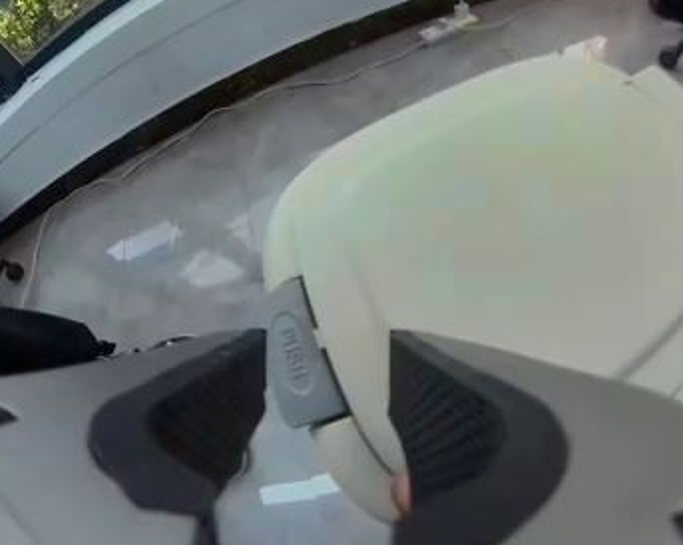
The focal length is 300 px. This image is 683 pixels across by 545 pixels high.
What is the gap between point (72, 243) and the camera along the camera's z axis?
830 mm

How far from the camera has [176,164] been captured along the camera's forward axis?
792mm

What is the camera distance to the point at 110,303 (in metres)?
0.708

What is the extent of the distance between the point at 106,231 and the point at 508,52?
131.0 centimetres

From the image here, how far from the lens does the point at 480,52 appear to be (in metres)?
0.627

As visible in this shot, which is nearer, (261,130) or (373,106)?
(373,106)

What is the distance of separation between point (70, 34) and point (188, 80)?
522 millimetres

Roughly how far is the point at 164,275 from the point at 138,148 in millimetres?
529

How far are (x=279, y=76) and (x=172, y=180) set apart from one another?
0.462m

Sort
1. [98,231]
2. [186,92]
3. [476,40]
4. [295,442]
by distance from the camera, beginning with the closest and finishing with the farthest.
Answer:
[295,442], [476,40], [186,92], [98,231]

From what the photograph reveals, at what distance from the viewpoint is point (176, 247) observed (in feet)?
2.294

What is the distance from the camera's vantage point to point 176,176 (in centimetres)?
77.6

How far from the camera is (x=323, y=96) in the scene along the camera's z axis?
71.7 centimetres

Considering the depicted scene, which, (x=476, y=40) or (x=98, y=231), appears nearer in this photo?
(x=476, y=40)

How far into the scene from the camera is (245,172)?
0.711m

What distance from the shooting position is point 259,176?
2.274 feet

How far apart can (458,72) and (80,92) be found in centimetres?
109.3

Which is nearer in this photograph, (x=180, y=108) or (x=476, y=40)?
(x=476, y=40)

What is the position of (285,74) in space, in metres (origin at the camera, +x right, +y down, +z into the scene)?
(-0.176, -0.601, 0.774)

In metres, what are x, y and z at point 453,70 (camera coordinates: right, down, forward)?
(0.305, -0.511, 0.636)

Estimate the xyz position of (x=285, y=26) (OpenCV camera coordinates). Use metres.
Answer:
(-0.156, -0.662, 0.626)

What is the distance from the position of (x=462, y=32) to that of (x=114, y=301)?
125.4cm

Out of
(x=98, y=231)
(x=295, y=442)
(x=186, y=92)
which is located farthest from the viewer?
(x=98, y=231)
